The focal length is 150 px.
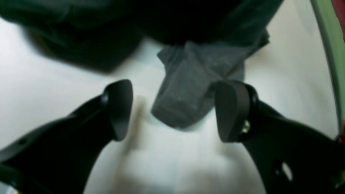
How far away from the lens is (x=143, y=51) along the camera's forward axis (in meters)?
0.134

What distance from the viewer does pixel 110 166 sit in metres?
0.115

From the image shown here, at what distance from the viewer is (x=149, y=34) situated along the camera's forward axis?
0.447ft

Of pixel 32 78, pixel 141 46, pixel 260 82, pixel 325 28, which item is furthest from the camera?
pixel 325 28

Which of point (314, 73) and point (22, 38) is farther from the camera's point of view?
point (314, 73)

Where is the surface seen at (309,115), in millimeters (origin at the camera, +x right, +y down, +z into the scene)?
(210, 27, 217)

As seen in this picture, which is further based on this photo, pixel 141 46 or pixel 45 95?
pixel 141 46

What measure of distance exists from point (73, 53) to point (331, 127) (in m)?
0.373

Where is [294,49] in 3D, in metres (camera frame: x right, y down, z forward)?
(0.187, -0.073, 0.219)

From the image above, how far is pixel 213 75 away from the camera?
0.466 feet

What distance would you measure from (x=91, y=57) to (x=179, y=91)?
7.6cm

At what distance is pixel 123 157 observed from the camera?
0.119m

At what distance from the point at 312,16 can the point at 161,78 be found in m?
0.307

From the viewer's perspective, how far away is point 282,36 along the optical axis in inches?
8.39

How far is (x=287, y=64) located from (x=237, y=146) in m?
0.147

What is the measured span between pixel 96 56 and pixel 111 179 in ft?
0.321

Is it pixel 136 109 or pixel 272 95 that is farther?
pixel 272 95

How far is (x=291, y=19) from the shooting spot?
0.226 metres

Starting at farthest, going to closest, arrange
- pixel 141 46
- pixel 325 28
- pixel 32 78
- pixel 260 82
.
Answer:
pixel 325 28, pixel 260 82, pixel 141 46, pixel 32 78

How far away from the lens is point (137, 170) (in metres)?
0.122

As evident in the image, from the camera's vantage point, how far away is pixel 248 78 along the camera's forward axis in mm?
186

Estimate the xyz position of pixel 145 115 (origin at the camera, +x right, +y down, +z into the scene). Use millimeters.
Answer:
(-24, 16, 129)

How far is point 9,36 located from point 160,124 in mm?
125
